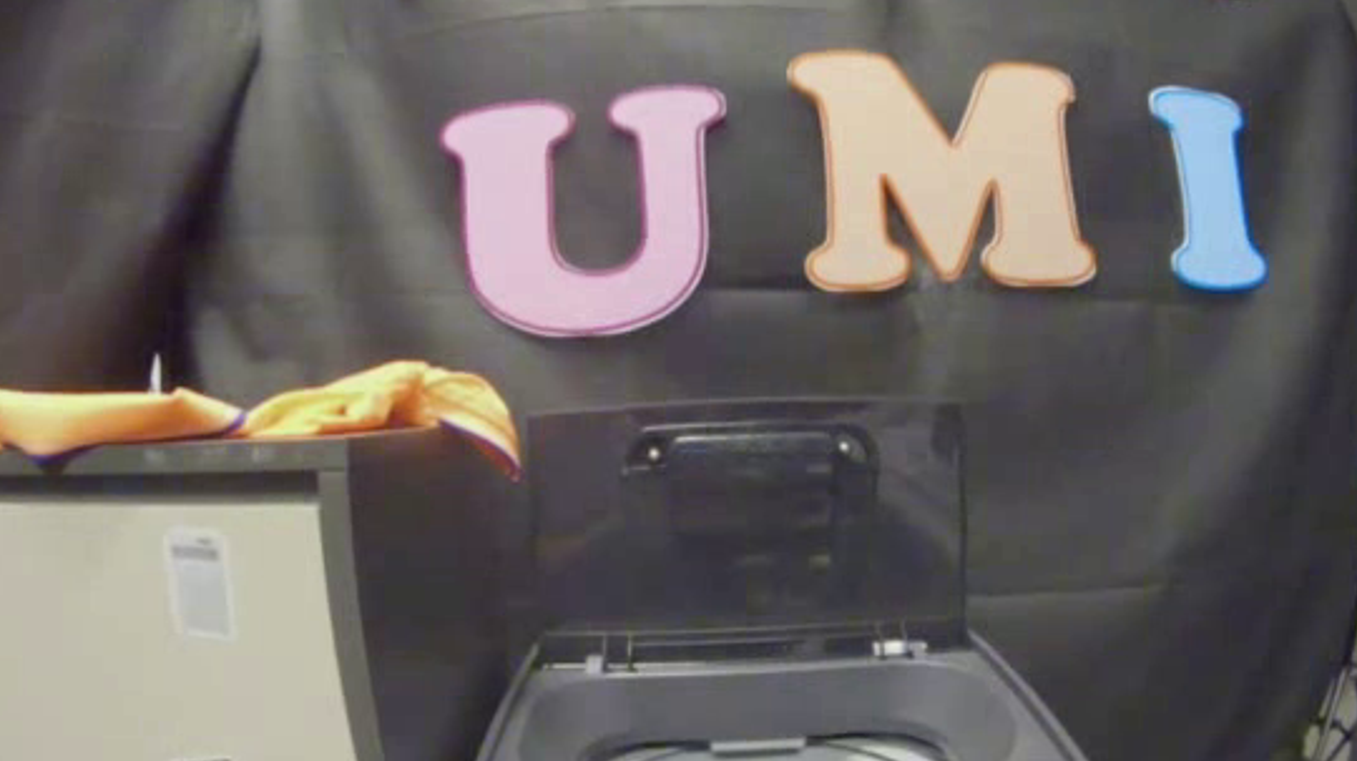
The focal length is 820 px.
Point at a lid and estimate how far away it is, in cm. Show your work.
Pixel: (737, 518)
Edges: (534, 521), (963, 521)
Apparent size = 963 − 534 = 429 px
Physical size ≈ 33.4 cm
Distance = focal length × physical size / apparent size = 820 × 33.4 / 429 = 63.8 cm
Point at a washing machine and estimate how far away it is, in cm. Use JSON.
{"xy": [760, 676], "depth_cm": 60.7}
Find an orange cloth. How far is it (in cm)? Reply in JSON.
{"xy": [403, 393], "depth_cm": 46.3}
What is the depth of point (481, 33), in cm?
78.7
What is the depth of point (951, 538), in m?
0.62
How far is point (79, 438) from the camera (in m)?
0.33
